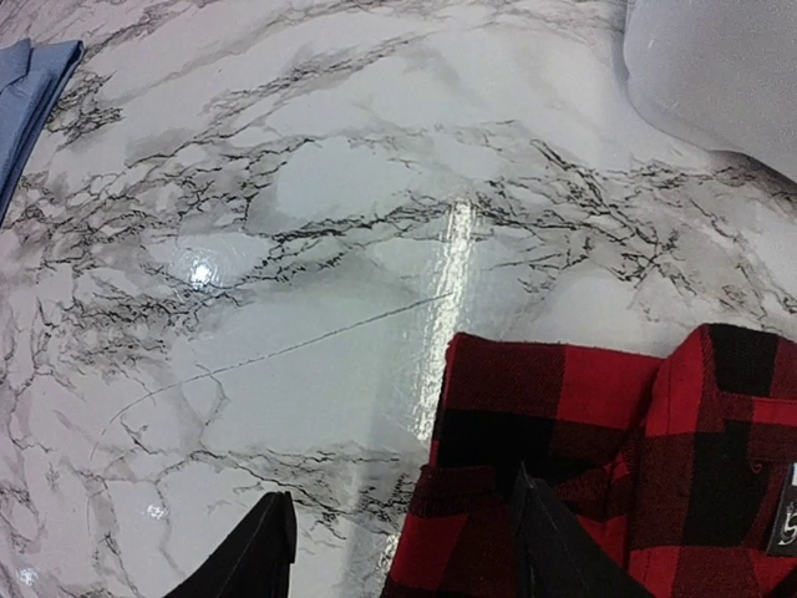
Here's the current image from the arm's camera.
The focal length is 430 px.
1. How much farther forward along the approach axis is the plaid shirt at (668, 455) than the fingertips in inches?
0.5
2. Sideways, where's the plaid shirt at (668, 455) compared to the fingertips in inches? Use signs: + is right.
+3.4
